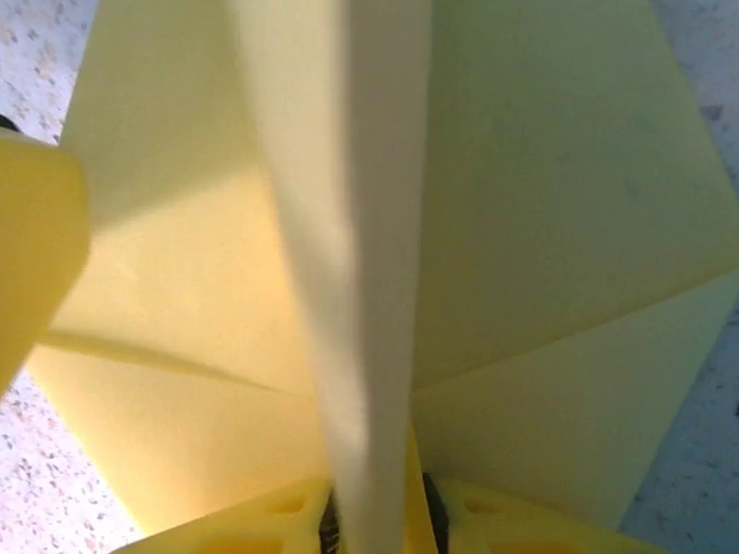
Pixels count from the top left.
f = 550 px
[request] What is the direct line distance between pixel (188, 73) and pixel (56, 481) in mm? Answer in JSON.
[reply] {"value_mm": 134}
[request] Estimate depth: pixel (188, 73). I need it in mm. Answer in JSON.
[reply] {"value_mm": 111}
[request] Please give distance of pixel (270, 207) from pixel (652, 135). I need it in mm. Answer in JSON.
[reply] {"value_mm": 63}
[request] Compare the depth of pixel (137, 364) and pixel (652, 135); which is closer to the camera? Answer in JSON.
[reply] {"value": "pixel (652, 135)"}
